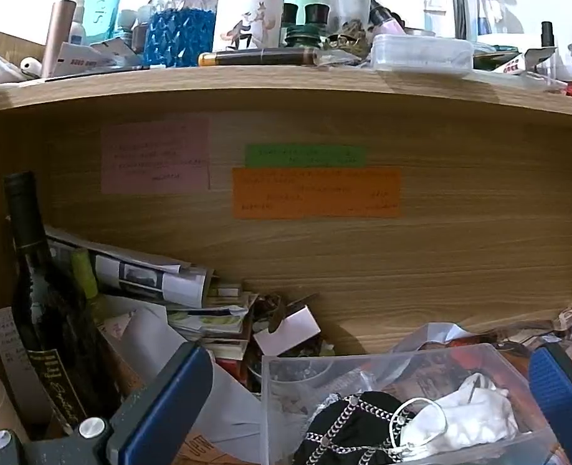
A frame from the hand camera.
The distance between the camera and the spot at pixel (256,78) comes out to 23 centimeters.
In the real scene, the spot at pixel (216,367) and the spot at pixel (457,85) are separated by 34 centimeters, point to point.
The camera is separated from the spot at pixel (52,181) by 45 centimeters.
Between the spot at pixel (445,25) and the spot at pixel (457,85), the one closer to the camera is the spot at pixel (457,85).
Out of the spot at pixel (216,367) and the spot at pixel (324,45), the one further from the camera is the spot at pixel (216,367).
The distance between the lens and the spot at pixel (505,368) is 34 centimeters.
